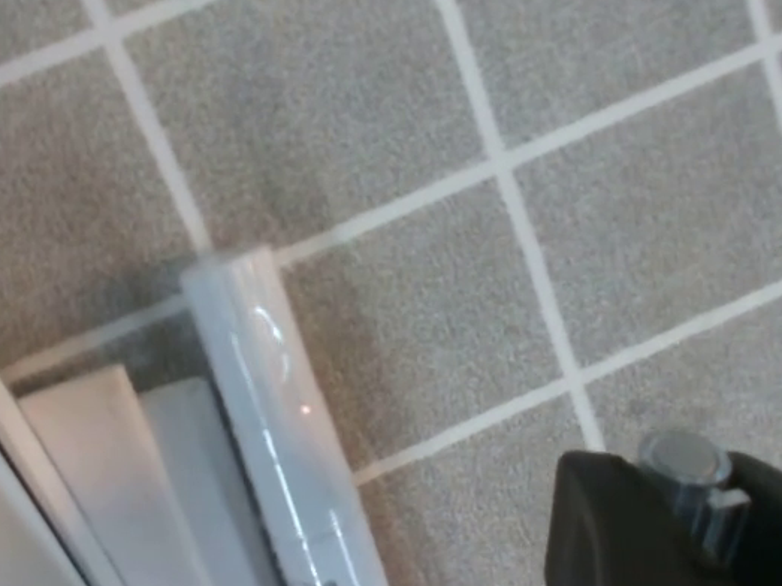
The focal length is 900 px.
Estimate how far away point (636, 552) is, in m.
0.086
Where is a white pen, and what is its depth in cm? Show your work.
Position in the image: (292, 473)
Edges: (255, 490), (344, 458)
Apparent size = sqrt((344 - 255)^2 + (490 - 458)^2) = 95 px
Physical size: about 1.5 cm
Distance from the camera = focal length * physical size / apparent size = 900 * 1.5 / 95 = 14.2 cm
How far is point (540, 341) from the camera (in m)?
0.149
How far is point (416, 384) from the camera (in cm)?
14.7
